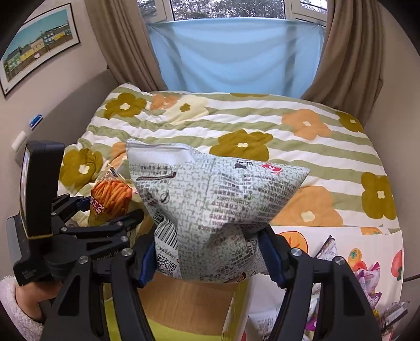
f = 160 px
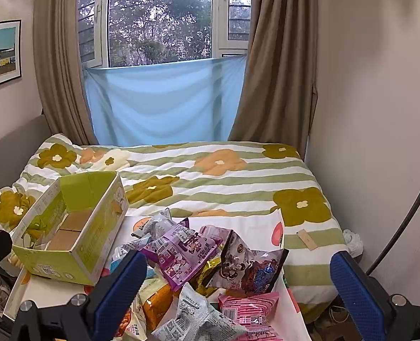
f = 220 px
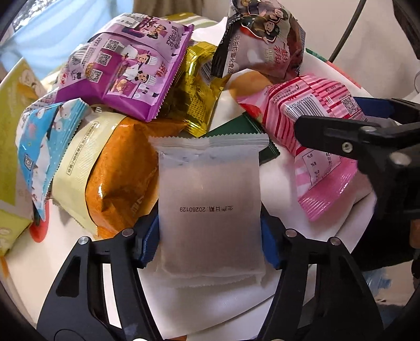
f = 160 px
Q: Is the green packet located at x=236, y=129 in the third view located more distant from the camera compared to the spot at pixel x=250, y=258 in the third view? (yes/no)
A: Yes.
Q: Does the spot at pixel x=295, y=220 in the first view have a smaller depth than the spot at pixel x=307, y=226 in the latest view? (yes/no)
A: No.
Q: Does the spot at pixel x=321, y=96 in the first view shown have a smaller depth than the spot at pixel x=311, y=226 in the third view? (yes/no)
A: No.
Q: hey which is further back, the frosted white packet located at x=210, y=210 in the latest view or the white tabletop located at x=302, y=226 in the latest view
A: The white tabletop.
